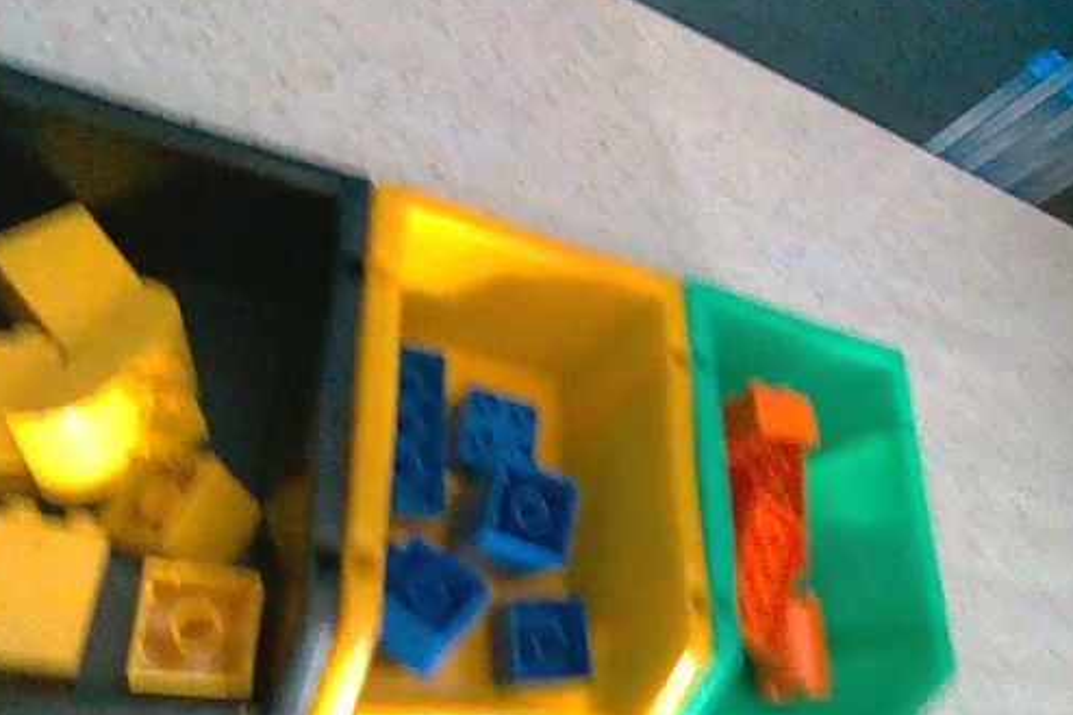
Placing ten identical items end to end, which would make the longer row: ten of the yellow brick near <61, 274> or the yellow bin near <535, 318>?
the yellow bin
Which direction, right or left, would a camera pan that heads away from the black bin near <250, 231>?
right
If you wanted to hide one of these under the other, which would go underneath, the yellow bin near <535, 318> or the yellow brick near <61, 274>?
the yellow brick
